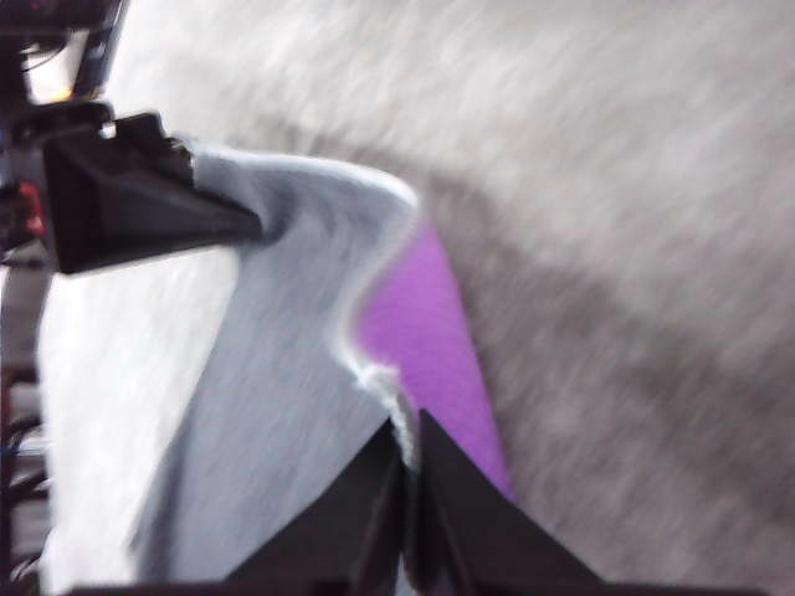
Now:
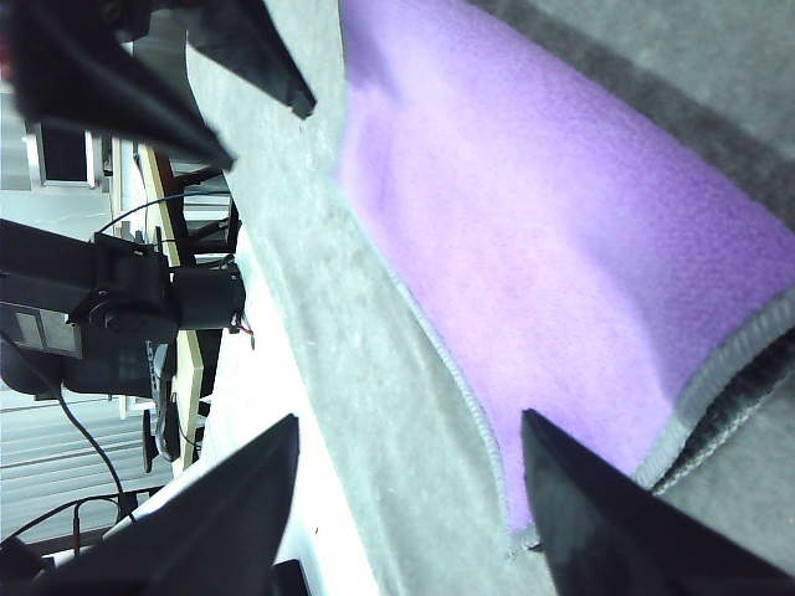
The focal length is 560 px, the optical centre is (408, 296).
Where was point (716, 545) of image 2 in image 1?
on the gripper
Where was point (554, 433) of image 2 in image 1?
on the gripper
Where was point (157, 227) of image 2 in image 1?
out of view
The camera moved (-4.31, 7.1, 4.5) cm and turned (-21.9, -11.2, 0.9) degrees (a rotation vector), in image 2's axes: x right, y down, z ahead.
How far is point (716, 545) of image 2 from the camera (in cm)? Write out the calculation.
Match in image 1: it moves with the camera, so can't triangulate
Estimated depth ≈ 7.4 cm
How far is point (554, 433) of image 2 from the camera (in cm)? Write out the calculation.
Match in image 1: it moves with the camera, so can't triangulate
Estimated depth ≈ 11.3 cm
